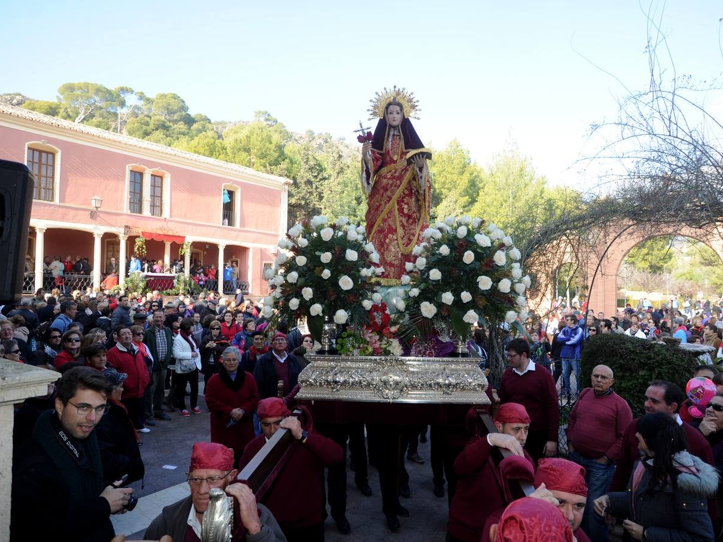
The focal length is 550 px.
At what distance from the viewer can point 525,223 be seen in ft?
28.8

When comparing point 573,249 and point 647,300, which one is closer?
point 573,249

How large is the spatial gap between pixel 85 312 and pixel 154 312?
2266mm

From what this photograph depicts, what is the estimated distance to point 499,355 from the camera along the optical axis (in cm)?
885

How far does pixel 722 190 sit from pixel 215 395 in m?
5.96

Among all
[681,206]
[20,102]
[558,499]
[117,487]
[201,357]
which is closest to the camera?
[558,499]

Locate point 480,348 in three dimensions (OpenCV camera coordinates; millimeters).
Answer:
(1907, 1249, 8677)

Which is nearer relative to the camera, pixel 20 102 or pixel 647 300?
pixel 647 300

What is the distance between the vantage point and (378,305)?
19.2 feet

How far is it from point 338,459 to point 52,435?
6.91 ft

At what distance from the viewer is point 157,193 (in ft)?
95.2

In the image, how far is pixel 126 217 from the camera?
90.0 ft

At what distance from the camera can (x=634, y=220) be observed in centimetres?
711

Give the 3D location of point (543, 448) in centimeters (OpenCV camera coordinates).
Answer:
(193, 187, 571)

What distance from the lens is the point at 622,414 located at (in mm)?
4958

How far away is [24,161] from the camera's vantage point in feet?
77.0

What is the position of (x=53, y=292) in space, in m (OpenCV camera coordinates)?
(-8.79, 0.61, 15.85)

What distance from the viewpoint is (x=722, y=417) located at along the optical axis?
4.08 meters

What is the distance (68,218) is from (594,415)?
25.9m

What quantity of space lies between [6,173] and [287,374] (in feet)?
16.3

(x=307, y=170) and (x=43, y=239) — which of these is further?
(x=307, y=170)

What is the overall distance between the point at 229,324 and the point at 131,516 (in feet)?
21.4

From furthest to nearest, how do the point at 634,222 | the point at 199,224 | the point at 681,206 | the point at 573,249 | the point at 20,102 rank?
the point at 20,102 → the point at 199,224 → the point at 573,249 → the point at 634,222 → the point at 681,206
